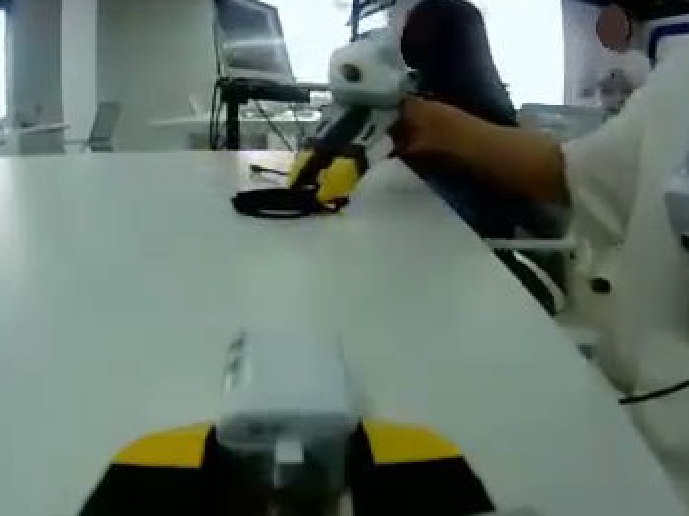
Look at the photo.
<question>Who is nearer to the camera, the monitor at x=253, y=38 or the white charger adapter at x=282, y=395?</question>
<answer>white charger adapter</answer>
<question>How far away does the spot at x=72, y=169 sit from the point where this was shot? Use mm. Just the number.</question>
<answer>616</answer>
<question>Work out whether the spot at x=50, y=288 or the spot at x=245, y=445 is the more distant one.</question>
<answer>spot at x=50, y=288</answer>
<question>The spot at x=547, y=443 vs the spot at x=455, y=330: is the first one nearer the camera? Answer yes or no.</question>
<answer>Yes.</answer>
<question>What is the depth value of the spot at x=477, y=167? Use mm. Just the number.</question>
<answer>495</answer>
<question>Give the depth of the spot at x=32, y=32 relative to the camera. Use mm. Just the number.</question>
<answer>2945</answer>
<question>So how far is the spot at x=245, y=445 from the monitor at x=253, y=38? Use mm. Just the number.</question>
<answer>1014</answer>
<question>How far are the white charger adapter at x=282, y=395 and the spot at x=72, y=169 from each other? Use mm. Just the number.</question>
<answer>706</answer>
